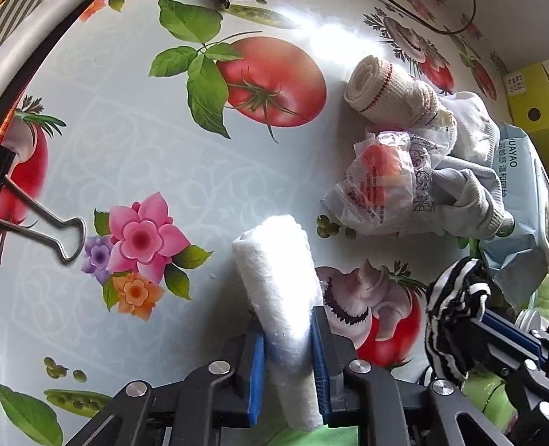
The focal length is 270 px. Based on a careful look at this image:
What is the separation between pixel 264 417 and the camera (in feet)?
0.404

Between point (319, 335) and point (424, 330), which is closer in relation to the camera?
point (319, 335)

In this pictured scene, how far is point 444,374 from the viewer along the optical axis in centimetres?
11.3

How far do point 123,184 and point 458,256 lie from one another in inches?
9.35

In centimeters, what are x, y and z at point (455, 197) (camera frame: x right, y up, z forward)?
(10.8, 1.7, 13.8)

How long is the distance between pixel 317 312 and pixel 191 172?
86 mm

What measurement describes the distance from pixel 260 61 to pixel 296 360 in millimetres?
159

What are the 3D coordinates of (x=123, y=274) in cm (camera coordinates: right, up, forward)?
(-7.0, -2.2, 11.0)

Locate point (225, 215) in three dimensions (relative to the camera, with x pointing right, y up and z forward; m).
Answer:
(-0.023, 0.004, 0.129)

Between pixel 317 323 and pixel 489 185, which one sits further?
pixel 489 185

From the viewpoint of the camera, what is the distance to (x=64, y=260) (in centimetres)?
10.0

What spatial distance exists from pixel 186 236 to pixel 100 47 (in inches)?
4.94

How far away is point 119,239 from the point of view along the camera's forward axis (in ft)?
0.364

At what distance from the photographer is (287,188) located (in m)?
0.141

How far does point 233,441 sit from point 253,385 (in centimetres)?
8.7

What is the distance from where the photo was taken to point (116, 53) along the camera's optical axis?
0.113m

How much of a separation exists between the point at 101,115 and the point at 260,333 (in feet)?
0.422

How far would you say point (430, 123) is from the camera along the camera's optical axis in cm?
13.6

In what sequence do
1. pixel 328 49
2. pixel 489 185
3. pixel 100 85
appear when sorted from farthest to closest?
pixel 328 49
pixel 489 185
pixel 100 85

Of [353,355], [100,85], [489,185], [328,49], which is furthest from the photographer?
[328,49]

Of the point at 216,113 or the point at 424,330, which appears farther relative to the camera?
the point at 424,330

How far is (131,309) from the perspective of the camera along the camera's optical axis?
10.9 centimetres

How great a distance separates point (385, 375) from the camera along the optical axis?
0.225 ft
